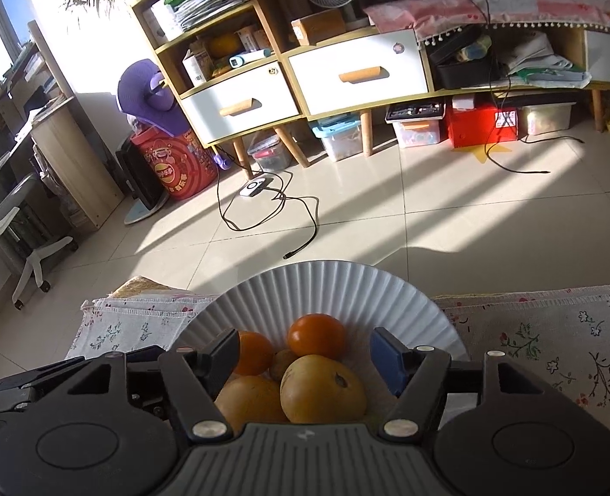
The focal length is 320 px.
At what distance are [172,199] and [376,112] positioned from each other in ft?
2.95

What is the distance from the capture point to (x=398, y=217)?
0.77 meters

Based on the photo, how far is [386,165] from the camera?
945 mm

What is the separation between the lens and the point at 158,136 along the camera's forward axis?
3.592 ft

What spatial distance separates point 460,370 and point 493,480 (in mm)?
50

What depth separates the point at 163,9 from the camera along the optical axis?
2.354 feet

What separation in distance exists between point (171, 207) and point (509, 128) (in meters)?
1.28

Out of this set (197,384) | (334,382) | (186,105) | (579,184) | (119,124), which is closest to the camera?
(197,384)

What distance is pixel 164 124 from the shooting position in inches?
40.92

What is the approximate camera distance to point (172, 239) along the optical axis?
108.5cm

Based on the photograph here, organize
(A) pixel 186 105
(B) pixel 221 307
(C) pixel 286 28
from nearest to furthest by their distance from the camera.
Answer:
1. (B) pixel 221 307
2. (C) pixel 286 28
3. (A) pixel 186 105

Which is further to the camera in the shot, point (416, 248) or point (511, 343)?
point (416, 248)

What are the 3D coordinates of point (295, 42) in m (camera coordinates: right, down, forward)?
(-0.028, -0.598, 0.811)

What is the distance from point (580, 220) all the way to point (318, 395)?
76.4 cm

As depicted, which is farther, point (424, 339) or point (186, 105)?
point (186, 105)

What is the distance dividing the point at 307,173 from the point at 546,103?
0.82m

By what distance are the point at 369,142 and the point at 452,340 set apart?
914 millimetres

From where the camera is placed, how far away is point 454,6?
61.3 centimetres

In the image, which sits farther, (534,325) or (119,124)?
(119,124)

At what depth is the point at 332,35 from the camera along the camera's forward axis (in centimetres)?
75.0

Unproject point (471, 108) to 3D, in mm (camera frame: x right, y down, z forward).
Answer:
(486, -412, 798)

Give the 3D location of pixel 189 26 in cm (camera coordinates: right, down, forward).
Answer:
(-33.6, -65.2, 74.5)

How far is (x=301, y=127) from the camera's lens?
41.12 inches
